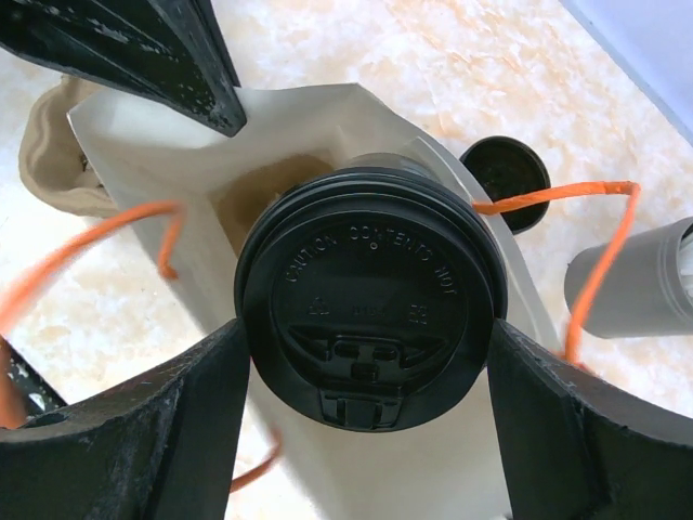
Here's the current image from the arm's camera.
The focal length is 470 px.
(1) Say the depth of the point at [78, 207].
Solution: 38.1 centimeters
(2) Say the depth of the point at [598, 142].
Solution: 54.9 centimeters
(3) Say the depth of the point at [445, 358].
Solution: 14.2 centimeters
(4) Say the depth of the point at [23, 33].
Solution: 15.1 centimeters
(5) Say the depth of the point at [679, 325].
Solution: 38.0 centimeters
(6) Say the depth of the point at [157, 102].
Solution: 17.5 centimeters
